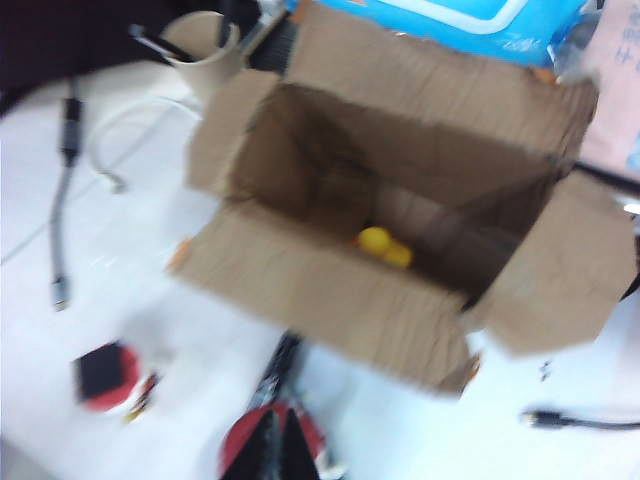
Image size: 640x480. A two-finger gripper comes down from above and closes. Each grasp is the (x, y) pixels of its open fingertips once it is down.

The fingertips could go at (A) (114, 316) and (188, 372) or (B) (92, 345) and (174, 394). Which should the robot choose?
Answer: B

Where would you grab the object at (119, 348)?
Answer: [[105, 429], [149, 340]]

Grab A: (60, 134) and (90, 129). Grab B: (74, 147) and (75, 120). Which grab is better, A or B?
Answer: A

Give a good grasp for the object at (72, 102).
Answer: [[57, 136], [92, 131]]

